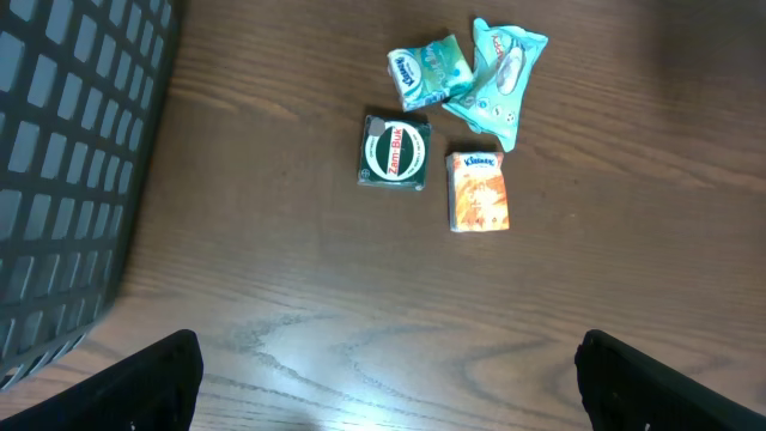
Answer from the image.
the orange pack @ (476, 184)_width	5.3 cm
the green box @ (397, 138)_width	6.1 cm
